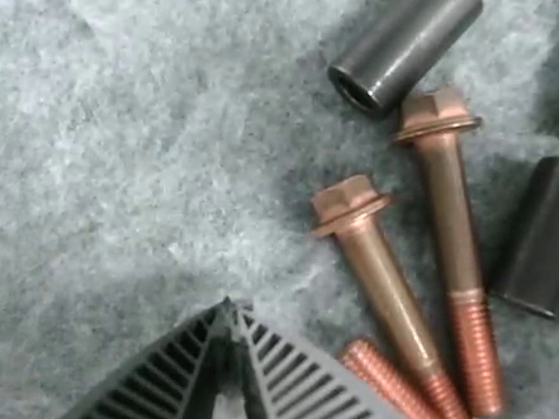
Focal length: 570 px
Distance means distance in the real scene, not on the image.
the spot at <382, 171> to the spot at <58, 215> straight line: 8 cm
the spot at <36, 320> depth estimate: 14 cm
the spot at <430, 156> depth from viewpoint: 13 cm
